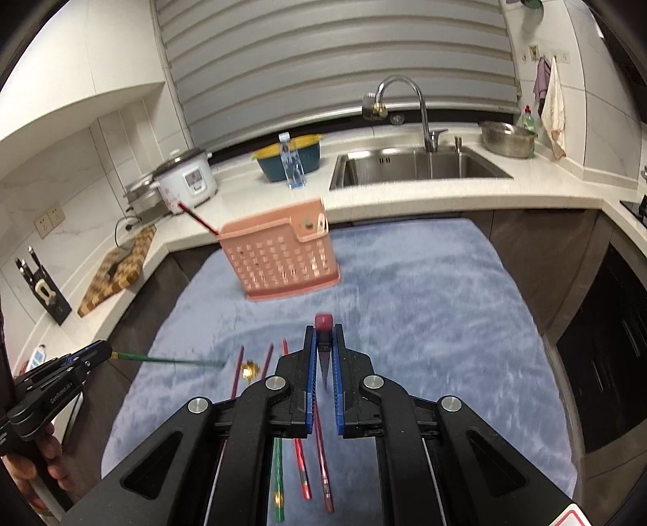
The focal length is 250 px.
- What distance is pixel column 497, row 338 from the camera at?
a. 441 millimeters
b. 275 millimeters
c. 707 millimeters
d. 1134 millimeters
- b
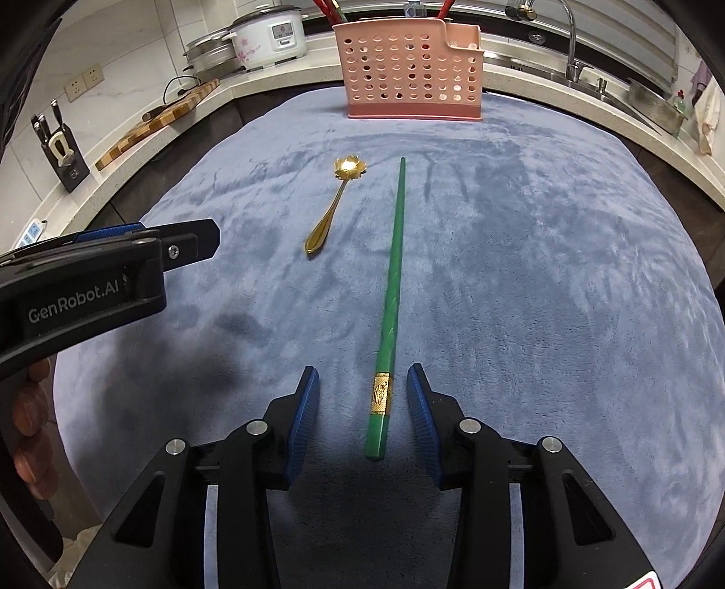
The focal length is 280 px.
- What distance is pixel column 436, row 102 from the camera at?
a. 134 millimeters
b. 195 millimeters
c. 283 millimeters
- c
